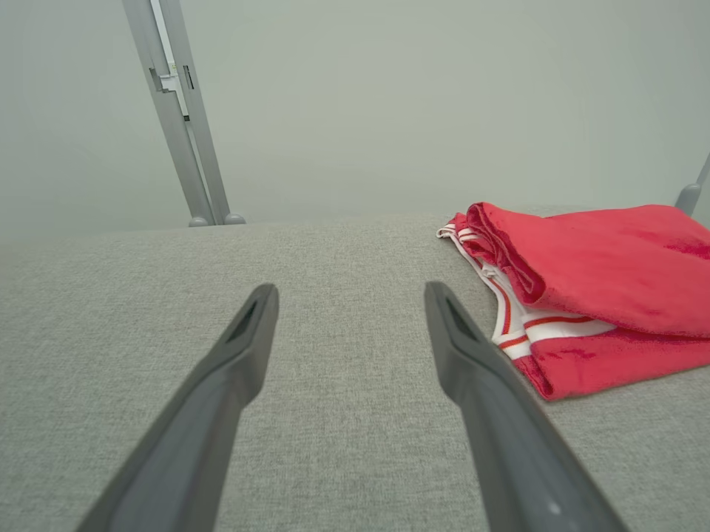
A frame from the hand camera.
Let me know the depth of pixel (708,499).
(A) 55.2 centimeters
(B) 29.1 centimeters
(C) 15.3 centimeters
(C) 15.3 centimeters
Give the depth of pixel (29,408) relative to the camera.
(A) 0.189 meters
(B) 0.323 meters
(A) 0.189 meters
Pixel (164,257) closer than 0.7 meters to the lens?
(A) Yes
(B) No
(A) Yes
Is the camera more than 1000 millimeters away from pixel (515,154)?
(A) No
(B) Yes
(A) No
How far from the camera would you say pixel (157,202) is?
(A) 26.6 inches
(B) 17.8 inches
(A) 26.6 inches
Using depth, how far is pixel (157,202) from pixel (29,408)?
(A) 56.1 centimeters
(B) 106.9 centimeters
(A) 56.1 centimeters
